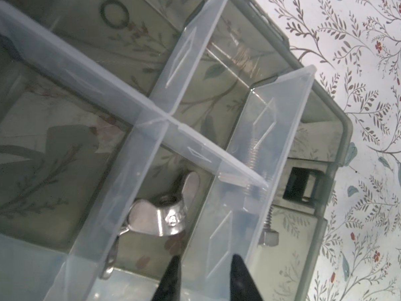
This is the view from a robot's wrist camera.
(1) The silver wing nut at pixel <161, 214>: nearer than 0.018m to the end effector's fingertips? Reply YES or NO.
Solution: NO.
